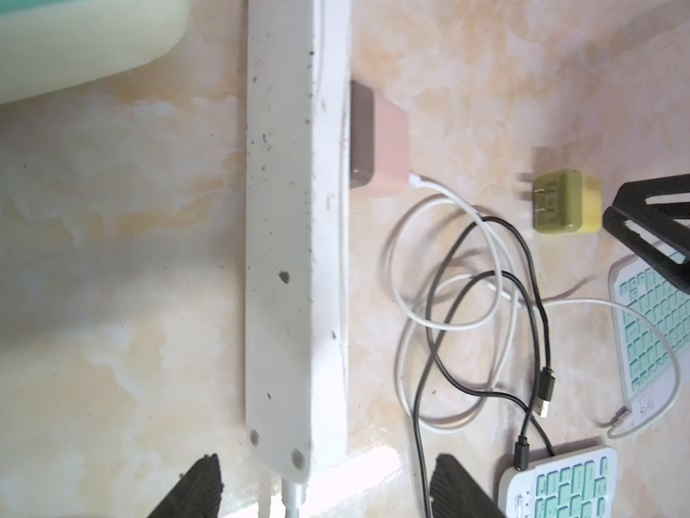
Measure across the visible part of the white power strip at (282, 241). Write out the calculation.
Real size: about 4.5 cm
Edges: (246, 241), (347, 241)
Apparent size = 347 - 246 = 101 px
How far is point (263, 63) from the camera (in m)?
0.145
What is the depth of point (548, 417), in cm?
27.1
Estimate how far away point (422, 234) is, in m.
0.209
